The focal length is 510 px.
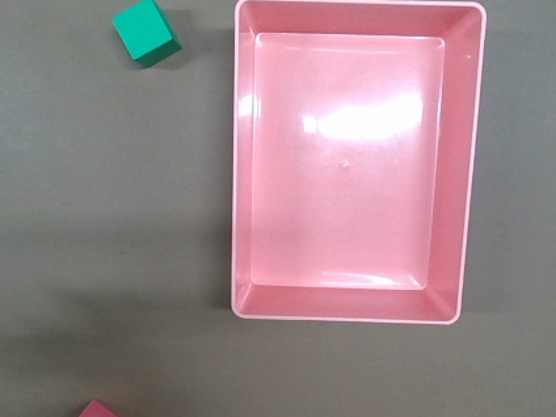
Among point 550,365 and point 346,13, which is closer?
point 346,13

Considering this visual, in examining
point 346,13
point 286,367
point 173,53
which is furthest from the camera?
point 286,367

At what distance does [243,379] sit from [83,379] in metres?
0.211

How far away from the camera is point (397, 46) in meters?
0.592

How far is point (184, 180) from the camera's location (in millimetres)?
621

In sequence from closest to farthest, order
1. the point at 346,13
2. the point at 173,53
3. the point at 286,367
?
the point at 346,13 < the point at 173,53 < the point at 286,367

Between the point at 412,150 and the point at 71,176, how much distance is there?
412 mm

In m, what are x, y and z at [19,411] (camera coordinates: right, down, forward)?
(-0.347, 0.272, 0.665)

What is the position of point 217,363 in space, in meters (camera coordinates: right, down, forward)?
(-0.079, 0.201, 0.645)

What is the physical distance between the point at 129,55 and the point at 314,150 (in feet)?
0.796

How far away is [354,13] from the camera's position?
1.741ft

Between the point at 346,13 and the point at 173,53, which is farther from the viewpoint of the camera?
the point at 173,53

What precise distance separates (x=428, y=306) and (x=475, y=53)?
27.2cm

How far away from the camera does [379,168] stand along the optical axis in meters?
0.607

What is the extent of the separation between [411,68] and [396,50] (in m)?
0.027

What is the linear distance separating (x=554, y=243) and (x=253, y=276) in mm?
370

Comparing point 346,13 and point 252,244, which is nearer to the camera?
point 346,13

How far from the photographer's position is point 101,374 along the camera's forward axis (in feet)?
2.144

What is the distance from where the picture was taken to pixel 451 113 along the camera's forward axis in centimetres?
56.0

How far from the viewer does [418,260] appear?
0.616 m

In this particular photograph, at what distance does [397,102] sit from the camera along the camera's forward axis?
59.8cm

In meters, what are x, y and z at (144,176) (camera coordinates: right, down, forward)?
(-0.161, -0.038, 0.623)

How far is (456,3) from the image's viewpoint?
494 mm
